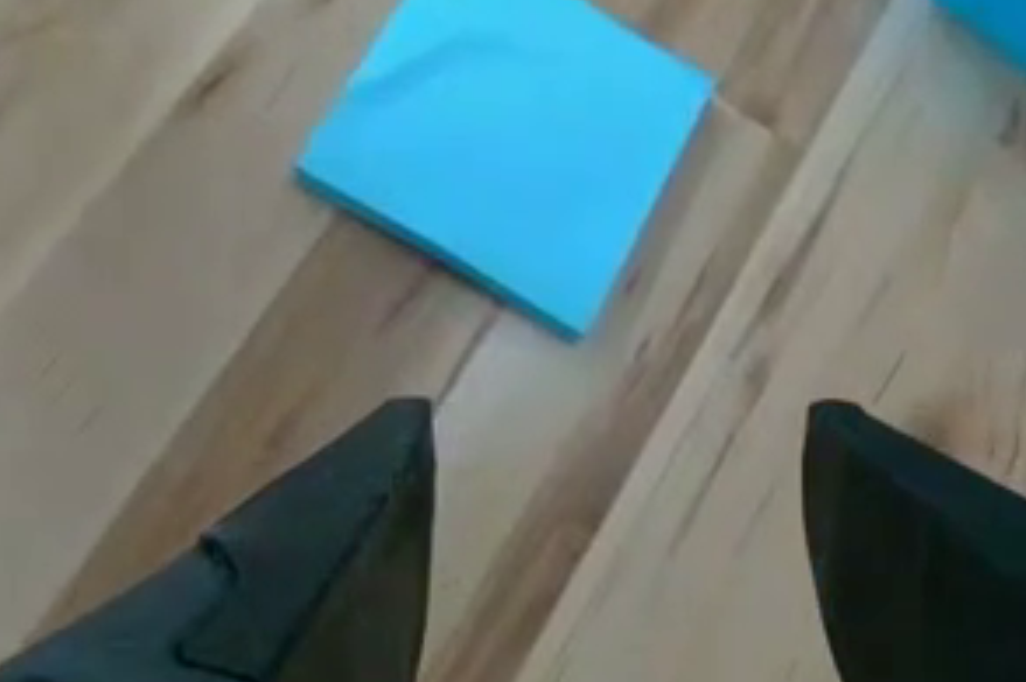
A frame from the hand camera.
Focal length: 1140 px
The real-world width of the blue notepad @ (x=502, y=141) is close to 7.6 centimetres.
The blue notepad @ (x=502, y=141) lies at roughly 26.8 centimetres from the camera.
